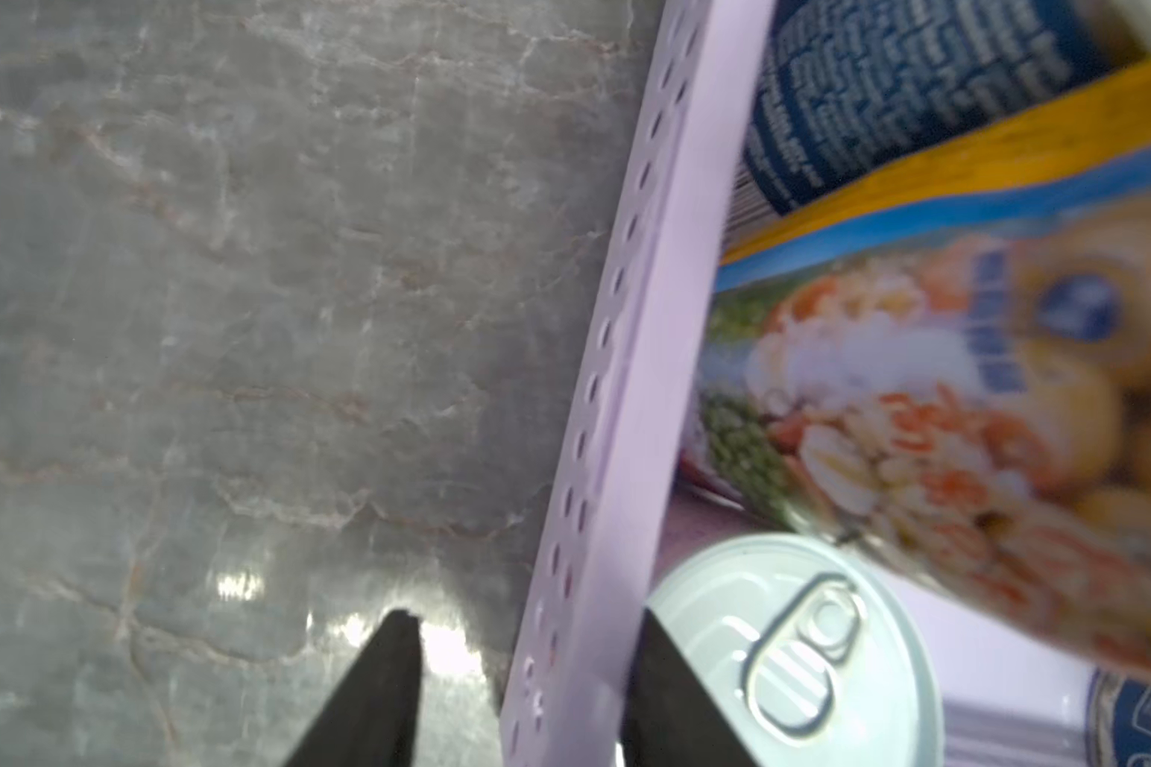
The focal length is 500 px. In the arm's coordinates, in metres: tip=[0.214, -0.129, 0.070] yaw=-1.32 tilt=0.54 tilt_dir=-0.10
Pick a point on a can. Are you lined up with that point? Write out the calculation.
Can: at (797, 640)
Where the gripper would land: (508, 633)
Error right in the picture ≈ 0.066 m
Error up in the picture ≈ -0.011 m
Picture right, in the arm's axes = (cos(yaw), sin(yaw)) = (cos(-1.32), sin(-1.32)) = (0.248, -0.969)
Picture up, in the arm's axes = (-sin(yaw), cos(yaw)) = (0.969, 0.248)
Move = error right * picture right + error up * picture up = 0.066 * (0.248, -0.969) + (-0.011) * (0.969, 0.248) = (0.006, -0.067) m
New position = tip + move = (0.214, -0.129) + (0.006, -0.067) = (0.220, -0.196) m
Length of the move = sqrt(0.006^2 + (-0.067)^2) = 0.067 m
Lined up (within 0.02 m)? 0.067 >= 0.02, so no
